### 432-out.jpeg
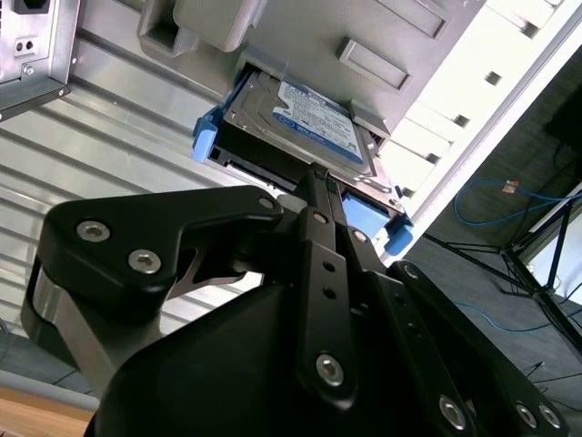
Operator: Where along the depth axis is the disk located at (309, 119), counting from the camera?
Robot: I'd say 0.22 m.
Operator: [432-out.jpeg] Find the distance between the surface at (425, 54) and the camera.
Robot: The surface at (425, 54) sits about 0.28 m away.
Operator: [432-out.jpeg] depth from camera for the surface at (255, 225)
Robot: Its depth is about 0.11 m.
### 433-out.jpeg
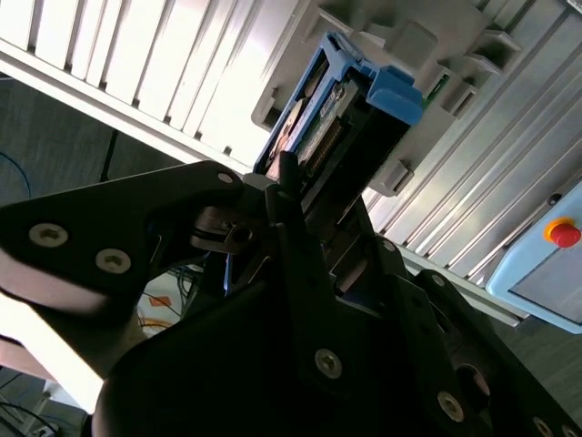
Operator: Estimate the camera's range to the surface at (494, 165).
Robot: 0.45 m from the camera.
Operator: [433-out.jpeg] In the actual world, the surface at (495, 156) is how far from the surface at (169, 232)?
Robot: Looks like 0.45 m.
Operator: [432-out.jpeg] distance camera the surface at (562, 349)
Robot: It's roughly 1.63 m from the lens.
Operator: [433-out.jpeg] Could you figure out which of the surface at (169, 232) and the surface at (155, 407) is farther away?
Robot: It's the surface at (169, 232).
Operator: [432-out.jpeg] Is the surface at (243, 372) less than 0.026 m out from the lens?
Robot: No.
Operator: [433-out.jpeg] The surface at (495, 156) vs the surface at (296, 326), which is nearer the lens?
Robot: I'd say the surface at (296, 326).
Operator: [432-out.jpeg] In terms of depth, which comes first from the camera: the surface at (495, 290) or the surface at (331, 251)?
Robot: The surface at (331, 251) is in front.
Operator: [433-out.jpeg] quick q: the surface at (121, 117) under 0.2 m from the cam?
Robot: No.
